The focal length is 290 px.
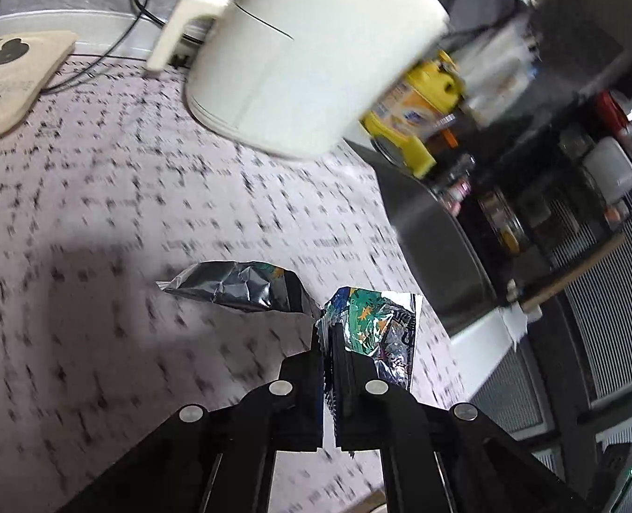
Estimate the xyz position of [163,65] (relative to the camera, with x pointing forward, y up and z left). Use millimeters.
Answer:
(247, 224, 181)

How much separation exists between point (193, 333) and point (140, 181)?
0.438ft

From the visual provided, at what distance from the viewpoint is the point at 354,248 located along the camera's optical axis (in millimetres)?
319

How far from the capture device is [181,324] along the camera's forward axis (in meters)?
0.17

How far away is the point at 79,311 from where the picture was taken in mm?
129

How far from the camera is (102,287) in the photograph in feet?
0.48

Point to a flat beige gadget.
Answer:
(3,82)

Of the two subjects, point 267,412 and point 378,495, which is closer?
point 267,412

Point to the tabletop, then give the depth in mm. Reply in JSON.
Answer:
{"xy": [91, 241], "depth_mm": 154}

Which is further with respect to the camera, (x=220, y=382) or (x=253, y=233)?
(x=253, y=233)

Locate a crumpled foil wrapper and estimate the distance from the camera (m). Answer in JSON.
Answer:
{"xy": [372, 330], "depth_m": 0.135}

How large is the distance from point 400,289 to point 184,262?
0.772 feet

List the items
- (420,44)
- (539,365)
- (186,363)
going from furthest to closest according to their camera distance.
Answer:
1. (539,365)
2. (420,44)
3. (186,363)

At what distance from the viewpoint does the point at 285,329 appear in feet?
0.71

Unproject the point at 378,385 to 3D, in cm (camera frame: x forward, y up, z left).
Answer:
(7.9, -3.9, -1.9)

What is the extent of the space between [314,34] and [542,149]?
767 millimetres

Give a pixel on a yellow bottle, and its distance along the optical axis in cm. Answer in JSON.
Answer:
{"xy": [419, 115], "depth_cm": 53.9}

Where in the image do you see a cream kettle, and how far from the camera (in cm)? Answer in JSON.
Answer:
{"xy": [306, 63], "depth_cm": 21.9}

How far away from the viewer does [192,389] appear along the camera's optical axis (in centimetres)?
15.1

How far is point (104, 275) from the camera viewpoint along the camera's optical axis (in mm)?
151

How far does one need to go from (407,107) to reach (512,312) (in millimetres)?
531

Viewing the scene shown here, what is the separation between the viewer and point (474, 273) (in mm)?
564
